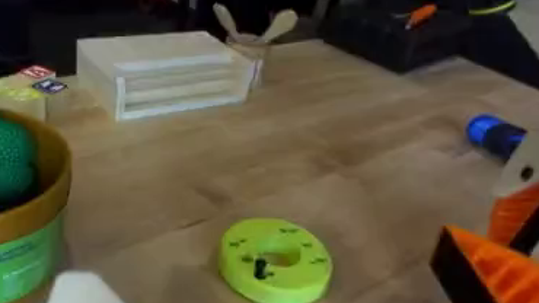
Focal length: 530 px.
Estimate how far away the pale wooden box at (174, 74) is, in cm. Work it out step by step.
Physical size ≈ 21.9 cm
Edge pixels: (79, 81), (252, 69)
Size in pixels = √((252 - 79)² + (81 - 69)²) = 173 px
Depth = focal length · physical size / size in pixels = 530 · 21.9 / 173 = 67.1 cm
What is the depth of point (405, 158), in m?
0.628
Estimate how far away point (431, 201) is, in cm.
55.6
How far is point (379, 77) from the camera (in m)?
0.837
